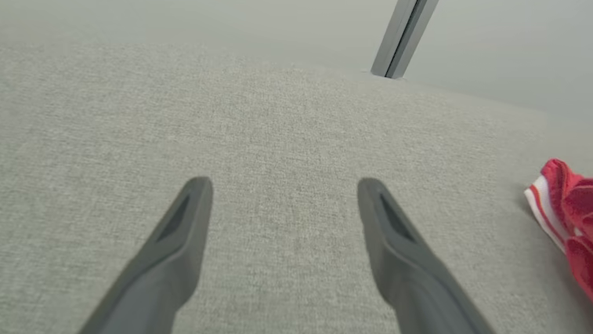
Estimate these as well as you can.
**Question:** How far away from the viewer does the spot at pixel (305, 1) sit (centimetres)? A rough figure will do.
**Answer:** 62 cm

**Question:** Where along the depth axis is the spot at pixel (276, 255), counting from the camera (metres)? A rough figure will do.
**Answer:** 0.18 m

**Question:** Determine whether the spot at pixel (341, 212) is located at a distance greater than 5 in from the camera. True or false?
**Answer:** true

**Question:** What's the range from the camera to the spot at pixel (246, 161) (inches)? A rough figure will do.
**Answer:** 9 in

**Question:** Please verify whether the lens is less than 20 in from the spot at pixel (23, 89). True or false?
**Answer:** true

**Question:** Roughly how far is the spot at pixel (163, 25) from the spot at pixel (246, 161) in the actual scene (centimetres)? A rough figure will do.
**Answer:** 52 cm

